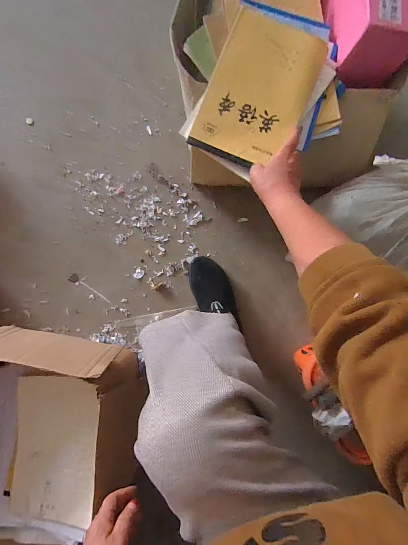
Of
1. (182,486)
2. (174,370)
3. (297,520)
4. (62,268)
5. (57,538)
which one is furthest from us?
(62,268)

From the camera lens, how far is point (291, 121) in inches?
20.14

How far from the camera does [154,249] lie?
2.355 ft

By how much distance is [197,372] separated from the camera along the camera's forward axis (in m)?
0.302

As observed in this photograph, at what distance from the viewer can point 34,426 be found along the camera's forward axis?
524 mm

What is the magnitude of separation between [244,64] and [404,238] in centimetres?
43.0

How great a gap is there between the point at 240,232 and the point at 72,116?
21.10 inches

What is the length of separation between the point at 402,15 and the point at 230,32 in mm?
274

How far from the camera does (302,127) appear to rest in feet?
1.690

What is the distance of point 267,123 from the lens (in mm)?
515

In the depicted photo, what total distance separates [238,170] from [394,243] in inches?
12.49

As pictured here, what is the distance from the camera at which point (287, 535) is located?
19.0 centimetres

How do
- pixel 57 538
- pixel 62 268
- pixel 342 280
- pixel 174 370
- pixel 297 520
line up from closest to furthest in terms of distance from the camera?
pixel 297 520
pixel 342 280
pixel 174 370
pixel 57 538
pixel 62 268

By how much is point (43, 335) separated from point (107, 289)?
19.8 centimetres

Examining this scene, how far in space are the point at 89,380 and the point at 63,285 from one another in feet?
1.164

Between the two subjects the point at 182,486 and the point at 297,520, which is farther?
the point at 182,486

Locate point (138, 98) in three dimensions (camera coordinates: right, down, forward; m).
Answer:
(-0.173, -0.462, 0.760)

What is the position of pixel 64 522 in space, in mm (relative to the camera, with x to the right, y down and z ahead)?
(-252, 454, 487)

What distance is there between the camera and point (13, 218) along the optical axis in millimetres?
700

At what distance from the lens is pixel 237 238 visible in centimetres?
72.6

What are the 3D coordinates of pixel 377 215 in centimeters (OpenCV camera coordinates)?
(32.1, -10.4, 52.0)

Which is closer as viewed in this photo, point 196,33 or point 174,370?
point 174,370

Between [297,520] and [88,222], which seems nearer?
[297,520]
